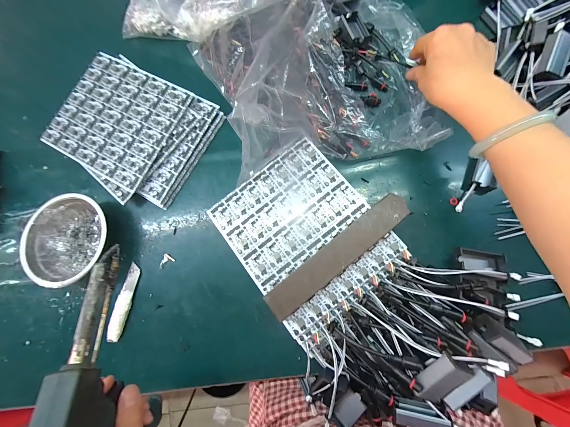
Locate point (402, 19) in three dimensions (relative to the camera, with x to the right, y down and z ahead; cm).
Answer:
(18.4, -30.4, 37.4)

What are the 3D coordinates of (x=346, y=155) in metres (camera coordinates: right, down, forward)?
(0.088, -0.083, 0.342)

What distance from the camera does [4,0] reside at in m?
0.391

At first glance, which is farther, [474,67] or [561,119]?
[561,119]

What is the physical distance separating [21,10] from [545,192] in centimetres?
77.9

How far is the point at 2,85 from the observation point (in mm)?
411

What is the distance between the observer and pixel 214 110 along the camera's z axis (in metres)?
0.373

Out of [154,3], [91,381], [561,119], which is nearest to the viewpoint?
[91,381]

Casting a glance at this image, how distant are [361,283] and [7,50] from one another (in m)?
0.682

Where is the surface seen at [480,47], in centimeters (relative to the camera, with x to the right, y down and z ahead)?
(21.4, -18.2, 26.2)

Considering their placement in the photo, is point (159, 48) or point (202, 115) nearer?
point (202, 115)

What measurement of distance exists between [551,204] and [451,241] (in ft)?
0.403

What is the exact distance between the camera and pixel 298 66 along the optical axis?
0.328 meters

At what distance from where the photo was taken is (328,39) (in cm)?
30.2

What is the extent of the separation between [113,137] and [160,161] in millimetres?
85

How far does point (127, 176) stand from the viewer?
13.83 inches

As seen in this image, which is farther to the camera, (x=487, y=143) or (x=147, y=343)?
(x=147, y=343)

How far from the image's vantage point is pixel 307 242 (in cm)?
30.7

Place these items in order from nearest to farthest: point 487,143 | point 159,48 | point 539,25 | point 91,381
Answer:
1. point 91,381
2. point 487,143
3. point 539,25
4. point 159,48

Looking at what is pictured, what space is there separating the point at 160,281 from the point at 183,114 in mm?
252

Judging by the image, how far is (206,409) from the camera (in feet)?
2.987

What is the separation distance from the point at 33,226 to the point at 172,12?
1.265 feet

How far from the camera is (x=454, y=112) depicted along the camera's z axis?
0.271 meters
